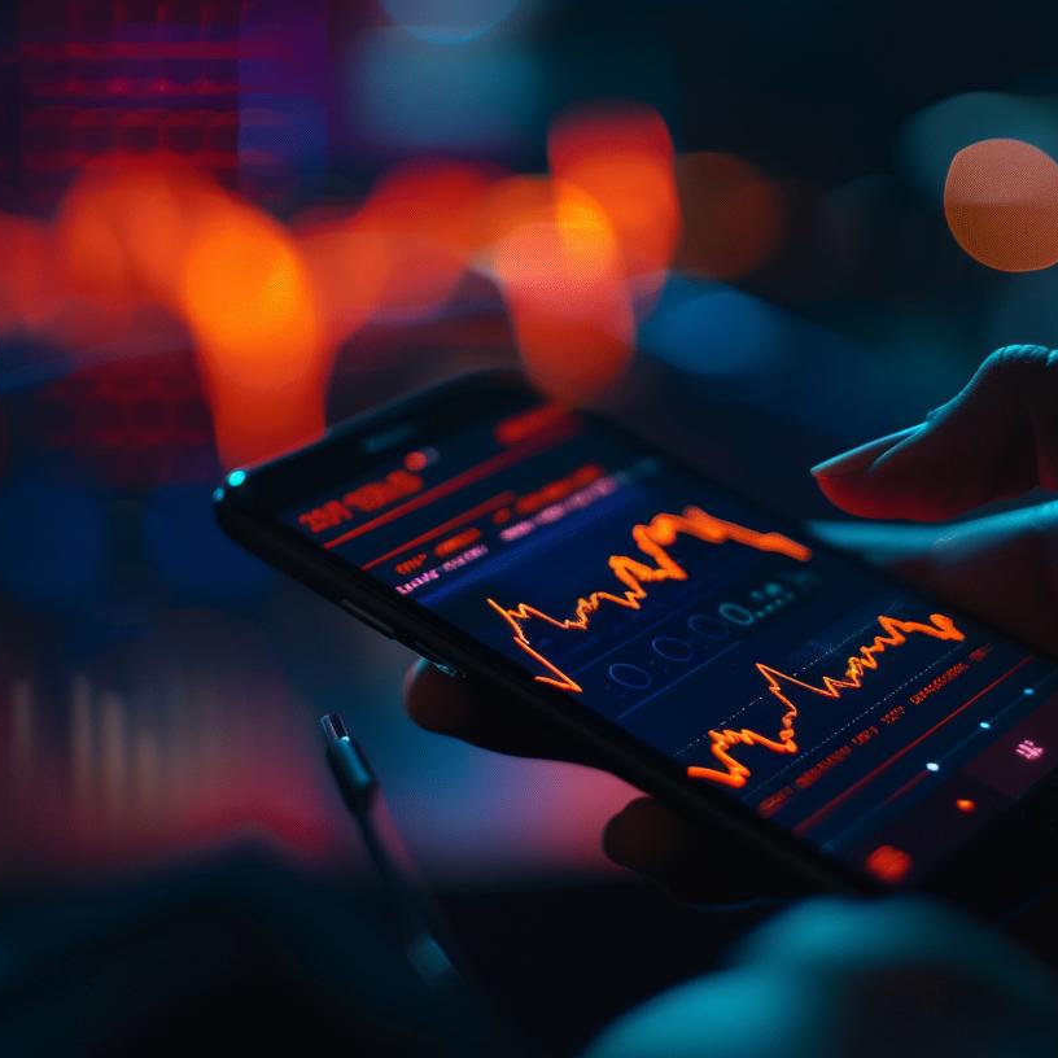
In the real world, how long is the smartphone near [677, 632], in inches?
about 6.3 in
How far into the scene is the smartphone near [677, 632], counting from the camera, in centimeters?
about 33.3 cm
